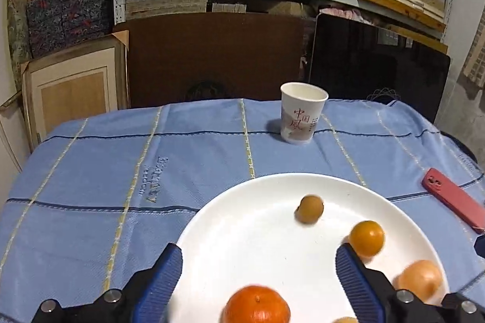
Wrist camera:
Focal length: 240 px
Tell me which of the paper cup at pixel <302, 99> and the white plate at pixel <247, 237> sits nearer to the lens.
white plate
Would the paper cup at pixel <302, 99> go between two walls 0.04 metres apart? Return a boolean.
false
What is the distance between the camera and the red phone at pixel <439, 185> in m? Number only.
0.33
Range to the small orange ball at pixel <366, 237> in m? Number only.
0.21
